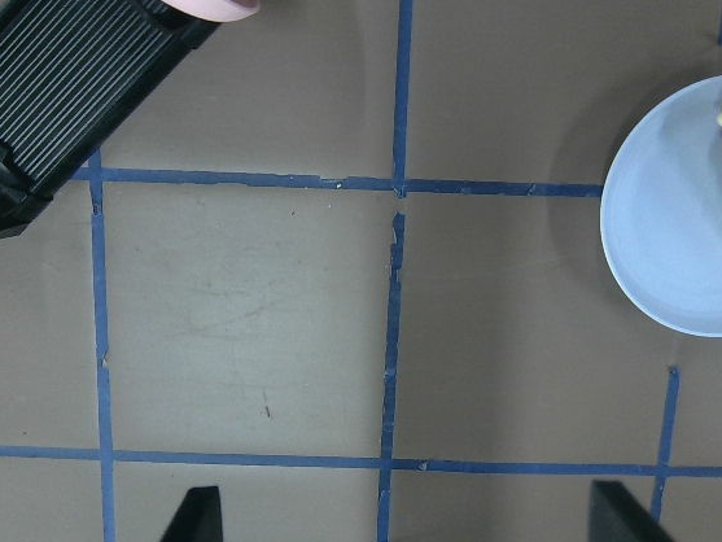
The z-distance from the camera to the plate at (x=681, y=248) is 49 centimeters.
The camera sees the spot at (x=502, y=440) at a depth of 52 centimeters.
The distance between the camera and the spot at (x=350, y=437) comes out to 51 centimeters.
The spot at (x=621, y=329) lies at roughly 50 centimeters from the camera.
